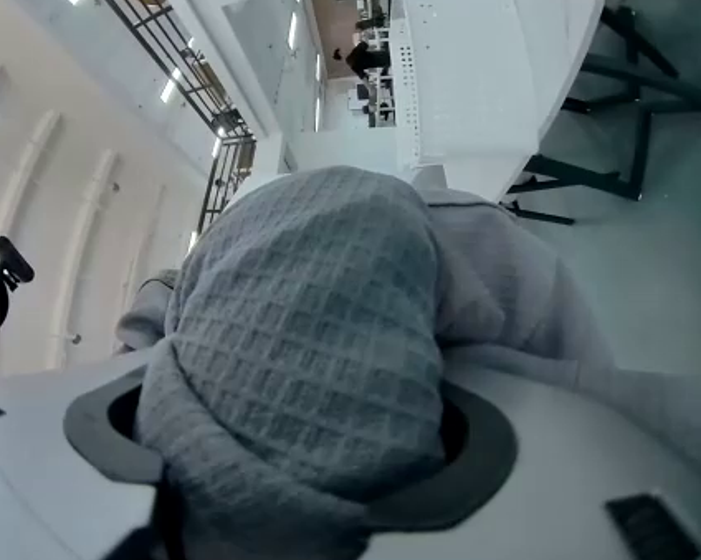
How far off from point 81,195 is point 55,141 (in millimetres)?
1261

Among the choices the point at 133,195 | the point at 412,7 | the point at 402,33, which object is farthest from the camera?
the point at 133,195

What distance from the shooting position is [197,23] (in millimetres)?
1451

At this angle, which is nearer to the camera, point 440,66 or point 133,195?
point 440,66

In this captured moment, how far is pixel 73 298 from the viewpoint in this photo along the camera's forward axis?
309.9 cm

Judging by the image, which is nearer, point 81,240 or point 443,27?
point 443,27

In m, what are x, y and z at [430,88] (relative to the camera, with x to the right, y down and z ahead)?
(0.142, -0.284, 0.322)

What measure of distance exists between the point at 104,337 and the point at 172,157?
4.544m

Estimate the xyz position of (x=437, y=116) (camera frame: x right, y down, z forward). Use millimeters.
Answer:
(147, -242, 340)

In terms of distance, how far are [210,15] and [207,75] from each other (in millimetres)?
1304

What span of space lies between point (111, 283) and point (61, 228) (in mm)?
1694

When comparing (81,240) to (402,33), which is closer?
(402,33)

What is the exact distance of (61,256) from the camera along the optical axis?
9.143 ft

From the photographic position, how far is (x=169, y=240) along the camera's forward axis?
563.8cm

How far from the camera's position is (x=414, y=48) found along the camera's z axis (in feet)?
0.979

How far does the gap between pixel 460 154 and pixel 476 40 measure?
7.74 inches

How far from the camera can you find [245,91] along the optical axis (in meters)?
2.703

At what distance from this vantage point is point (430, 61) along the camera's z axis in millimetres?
306

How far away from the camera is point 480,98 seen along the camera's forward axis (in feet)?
1.080

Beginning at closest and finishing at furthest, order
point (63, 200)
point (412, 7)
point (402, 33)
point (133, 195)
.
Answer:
1. point (412, 7)
2. point (402, 33)
3. point (63, 200)
4. point (133, 195)

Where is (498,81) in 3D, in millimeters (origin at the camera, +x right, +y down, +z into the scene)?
(263, -297, 318)

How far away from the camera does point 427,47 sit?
0.297 meters

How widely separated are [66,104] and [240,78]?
3.631 metres
